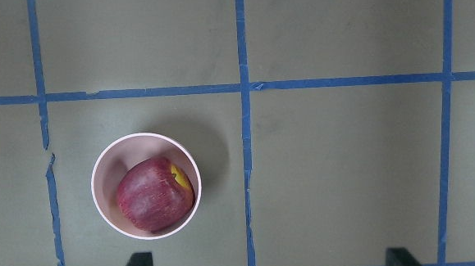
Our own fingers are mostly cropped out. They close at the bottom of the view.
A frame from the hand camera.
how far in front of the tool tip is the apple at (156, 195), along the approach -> Around 23.5cm
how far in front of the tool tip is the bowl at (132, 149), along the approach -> Around 29.0cm
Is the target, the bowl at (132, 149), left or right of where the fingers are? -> Left
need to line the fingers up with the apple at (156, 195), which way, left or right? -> Left
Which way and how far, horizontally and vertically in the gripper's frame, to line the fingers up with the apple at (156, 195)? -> Left: 10.1cm, down: 4.4cm
